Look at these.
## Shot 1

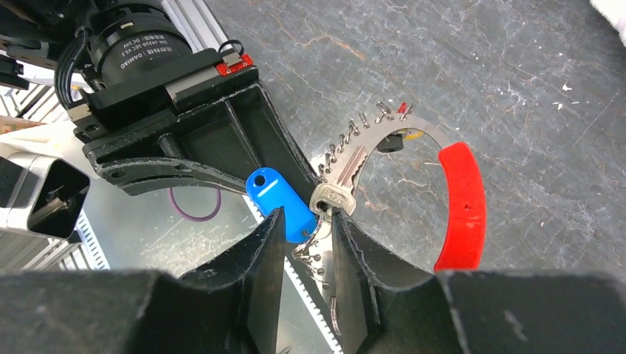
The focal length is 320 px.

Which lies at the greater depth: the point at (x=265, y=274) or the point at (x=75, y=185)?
The point at (x=75, y=185).
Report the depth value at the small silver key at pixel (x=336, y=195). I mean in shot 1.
~7.3 inches.
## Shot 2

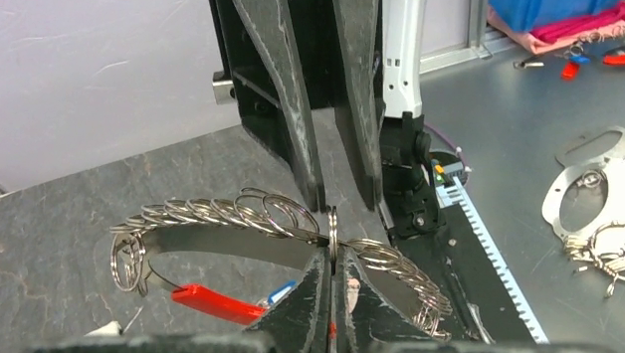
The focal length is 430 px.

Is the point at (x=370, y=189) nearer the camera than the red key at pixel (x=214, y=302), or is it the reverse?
The point at (x=370, y=189).
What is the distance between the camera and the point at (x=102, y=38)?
~29.2 inches.
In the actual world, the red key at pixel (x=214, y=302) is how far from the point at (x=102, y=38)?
~27.0 inches.
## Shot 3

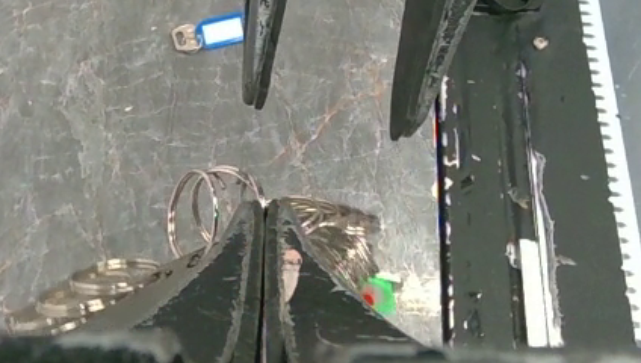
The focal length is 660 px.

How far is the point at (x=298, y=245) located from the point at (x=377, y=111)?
~14.6 inches.
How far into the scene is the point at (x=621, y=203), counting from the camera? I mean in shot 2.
~21.4 inches.
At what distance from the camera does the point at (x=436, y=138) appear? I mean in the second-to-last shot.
~28.1 inches.
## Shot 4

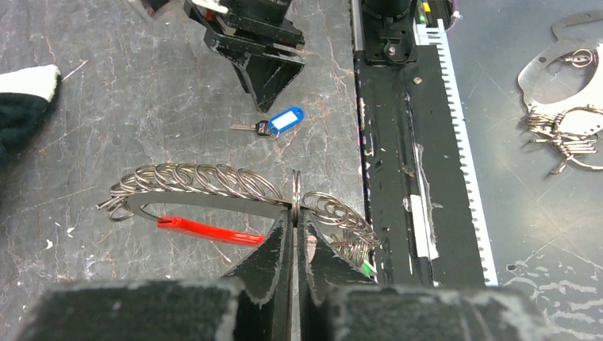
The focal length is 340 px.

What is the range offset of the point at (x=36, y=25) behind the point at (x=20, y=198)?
~4.1 inches.
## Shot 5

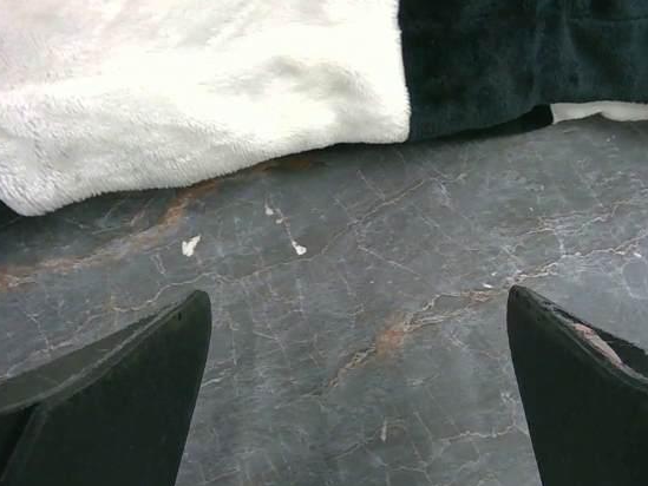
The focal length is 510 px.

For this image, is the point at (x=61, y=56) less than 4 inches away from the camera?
No.
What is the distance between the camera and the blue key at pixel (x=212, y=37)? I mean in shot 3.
~19.3 inches.
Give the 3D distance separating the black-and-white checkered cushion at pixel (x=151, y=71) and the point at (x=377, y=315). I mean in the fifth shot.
~4.9 inches.
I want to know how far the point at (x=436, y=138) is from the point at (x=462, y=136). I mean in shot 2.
~1.7 inches.
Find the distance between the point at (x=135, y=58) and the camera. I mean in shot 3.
~19.1 inches.
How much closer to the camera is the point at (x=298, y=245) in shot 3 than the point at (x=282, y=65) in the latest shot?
2.3 inches.
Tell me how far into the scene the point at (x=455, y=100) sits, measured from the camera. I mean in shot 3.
~19.1 inches.
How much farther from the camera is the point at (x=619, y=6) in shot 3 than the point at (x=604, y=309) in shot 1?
19.4 inches.
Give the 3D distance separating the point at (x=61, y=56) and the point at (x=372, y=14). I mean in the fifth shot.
~3.8 inches.
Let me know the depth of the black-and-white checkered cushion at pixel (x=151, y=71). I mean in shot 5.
~6.3 inches.
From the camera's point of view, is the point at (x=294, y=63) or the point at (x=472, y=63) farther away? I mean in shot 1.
The point at (x=294, y=63).
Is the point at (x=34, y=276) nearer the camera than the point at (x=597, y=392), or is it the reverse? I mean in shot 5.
The point at (x=597, y=392).
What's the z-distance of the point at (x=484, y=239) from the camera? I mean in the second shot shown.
~22.4 inches.
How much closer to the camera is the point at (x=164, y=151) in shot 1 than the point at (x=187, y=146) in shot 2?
26.6 inches.
